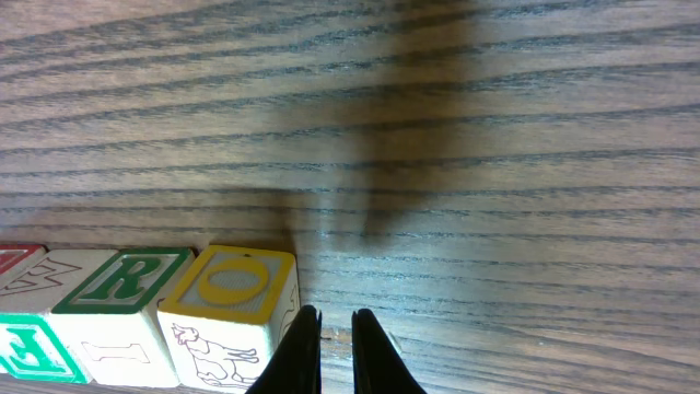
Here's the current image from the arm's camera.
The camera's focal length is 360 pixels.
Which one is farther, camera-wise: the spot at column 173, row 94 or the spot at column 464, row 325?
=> Comparing the spot at column 464, row 325 and the spot at column 173, row 94, the more distant object is the spot at column 464, row 325.
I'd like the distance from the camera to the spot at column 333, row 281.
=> The spot at column 333, row 281 is at a depth of 4.6 inches.
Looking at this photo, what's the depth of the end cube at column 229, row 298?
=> Judging by eye, the end cube at column 229, row 298 is 3.8 inches from the camera.
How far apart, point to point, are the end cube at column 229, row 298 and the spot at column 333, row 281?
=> The actual distance between the end cube at column 229, row 298 and the spot at column 333, row 281 is close to 1.3 inches.
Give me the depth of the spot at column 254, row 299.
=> Measured from the camera, the spot at column 254, row 299 is 3.8 inches away.
